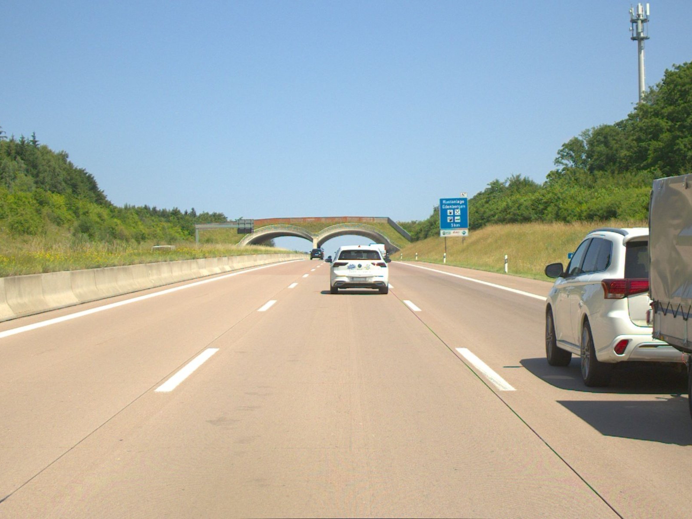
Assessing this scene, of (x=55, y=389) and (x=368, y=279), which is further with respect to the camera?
(x=368, y=279)

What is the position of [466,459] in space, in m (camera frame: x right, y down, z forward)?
(0.84, 1.38, 10.29)

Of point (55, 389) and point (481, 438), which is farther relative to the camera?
point (55, 389)

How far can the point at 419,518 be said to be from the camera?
815 cm

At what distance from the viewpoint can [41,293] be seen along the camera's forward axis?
3110 cm

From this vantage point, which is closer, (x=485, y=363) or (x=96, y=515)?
(x=96, y=515)

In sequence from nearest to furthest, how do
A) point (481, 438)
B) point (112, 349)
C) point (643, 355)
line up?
point (481, 438), point (643, 355), point (112, 349)

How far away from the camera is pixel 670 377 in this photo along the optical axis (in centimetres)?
1402

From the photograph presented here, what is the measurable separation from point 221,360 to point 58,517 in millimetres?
10616

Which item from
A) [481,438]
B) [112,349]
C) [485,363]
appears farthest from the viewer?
[112,349]

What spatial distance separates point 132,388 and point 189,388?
585mm

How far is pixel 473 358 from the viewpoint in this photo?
1902cm

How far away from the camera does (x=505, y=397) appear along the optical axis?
14336 mm

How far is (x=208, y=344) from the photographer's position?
21471 mm

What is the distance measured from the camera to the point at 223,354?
19.5m

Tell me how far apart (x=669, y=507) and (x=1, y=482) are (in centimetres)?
408

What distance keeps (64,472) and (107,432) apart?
2.06m

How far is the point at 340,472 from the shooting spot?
967 cm

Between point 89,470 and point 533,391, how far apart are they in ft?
20.9

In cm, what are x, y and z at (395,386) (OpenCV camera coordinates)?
(51, 131, 1541)

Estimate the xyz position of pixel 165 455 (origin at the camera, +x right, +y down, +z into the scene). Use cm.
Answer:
(-127, 137, 1042)

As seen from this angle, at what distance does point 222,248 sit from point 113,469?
2610 inches

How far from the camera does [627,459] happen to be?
33.8ft
